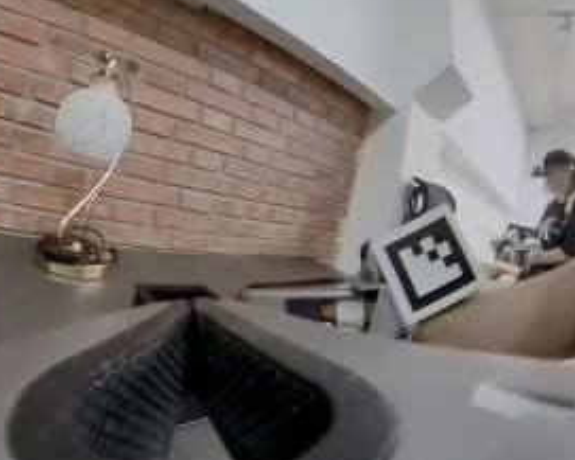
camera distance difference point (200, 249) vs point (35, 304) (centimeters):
54.8
